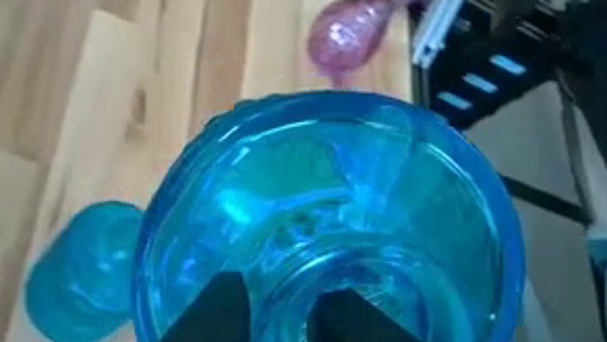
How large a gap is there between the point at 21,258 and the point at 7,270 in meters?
0.012

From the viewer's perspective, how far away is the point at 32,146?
1.403 feet

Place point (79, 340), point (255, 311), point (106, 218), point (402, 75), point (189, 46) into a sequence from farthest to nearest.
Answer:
point (402, 75) > point (189, 46) > point (79, 340) > point (106, 218) > point (255, 311)

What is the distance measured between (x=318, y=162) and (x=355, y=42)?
18.74 inches

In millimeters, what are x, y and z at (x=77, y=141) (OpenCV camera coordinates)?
(-156, -20, 449)

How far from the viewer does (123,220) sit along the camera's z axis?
13.19 inches

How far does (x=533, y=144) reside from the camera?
2.388m

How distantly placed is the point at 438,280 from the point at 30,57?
1.348 feet

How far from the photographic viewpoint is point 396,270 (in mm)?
115

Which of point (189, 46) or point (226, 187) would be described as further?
point (189, 46)

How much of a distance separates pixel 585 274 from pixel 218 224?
7.538ft

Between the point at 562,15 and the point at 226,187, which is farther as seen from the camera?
the point at 562,15

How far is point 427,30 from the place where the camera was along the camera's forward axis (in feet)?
2.318

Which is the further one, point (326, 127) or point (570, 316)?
point (570, 316)

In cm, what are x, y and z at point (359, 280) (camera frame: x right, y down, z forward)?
(0.9, 1.8, 11.1)

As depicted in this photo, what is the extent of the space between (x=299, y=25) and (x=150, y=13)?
0.501 ft

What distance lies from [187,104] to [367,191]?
41.4 centimetres

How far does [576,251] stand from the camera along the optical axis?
7.360 ft

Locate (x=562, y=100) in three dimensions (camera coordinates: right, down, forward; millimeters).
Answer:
(939, -256, 2603)

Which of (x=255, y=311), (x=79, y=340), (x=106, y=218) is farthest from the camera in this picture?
(x=79, y=340)

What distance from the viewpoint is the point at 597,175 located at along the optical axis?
249.0 cm

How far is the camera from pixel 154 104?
0.499 meters

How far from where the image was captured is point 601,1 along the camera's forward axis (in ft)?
2.722
